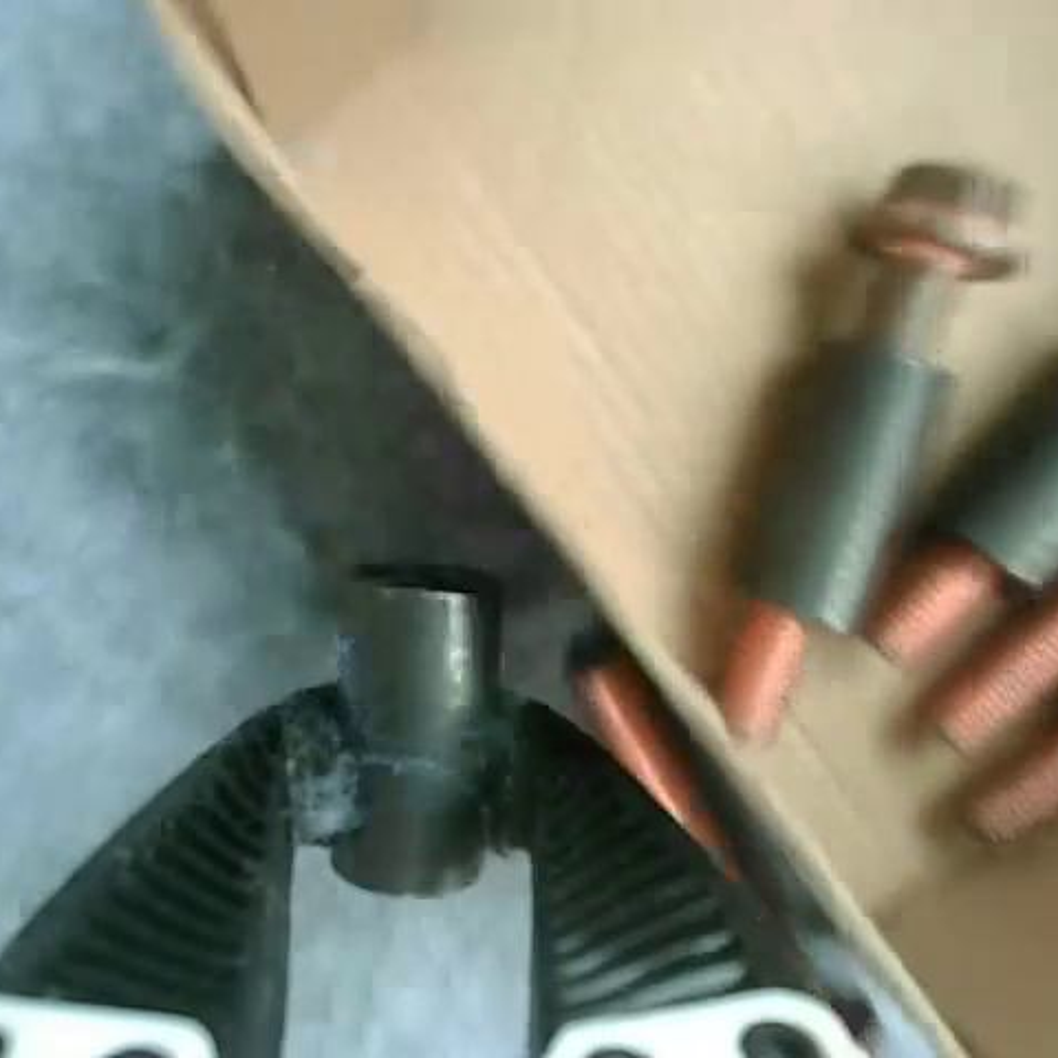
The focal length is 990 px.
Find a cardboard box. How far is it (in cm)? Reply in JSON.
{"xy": [587, 199], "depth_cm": 12.4}
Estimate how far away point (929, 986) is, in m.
0.13
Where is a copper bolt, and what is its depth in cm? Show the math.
Pixel: (951, 583)
Edges: (882, 651), (979, 554)
Size in pixels = √((979 − 882)² + (651 − 554)²) = 137 px
Actual size ≈ 1.7 cm
Distance = focal length × actual size / size in pixels = 990 × 1.7 / 137 = 12.3 cm
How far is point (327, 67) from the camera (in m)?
0.11
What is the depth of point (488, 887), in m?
0.14
